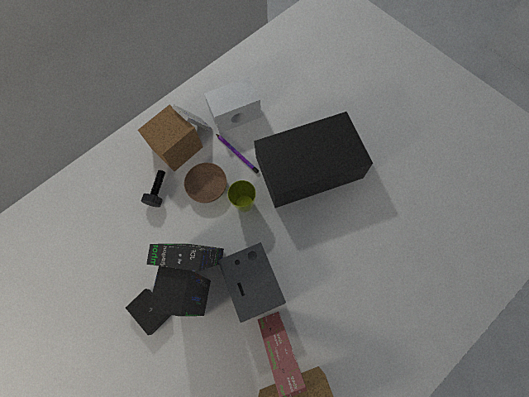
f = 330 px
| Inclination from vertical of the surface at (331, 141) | 90 deg |
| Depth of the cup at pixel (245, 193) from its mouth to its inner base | 0.056 meters |
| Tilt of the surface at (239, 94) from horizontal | 0 deg |
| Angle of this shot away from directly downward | 20 deg |
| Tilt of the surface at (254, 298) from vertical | 90 deg |
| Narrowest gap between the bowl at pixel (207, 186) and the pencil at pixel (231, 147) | 0.048 meters |
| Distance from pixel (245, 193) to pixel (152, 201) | 0.177 meters |
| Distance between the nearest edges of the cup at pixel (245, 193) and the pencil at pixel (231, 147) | 0.051 meters |
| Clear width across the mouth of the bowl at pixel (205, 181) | 0.082 meters |
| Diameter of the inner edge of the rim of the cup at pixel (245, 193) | 0.049 meters |
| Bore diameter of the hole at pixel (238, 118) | 0.031 meters |
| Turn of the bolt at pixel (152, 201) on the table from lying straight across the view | 78 deg |
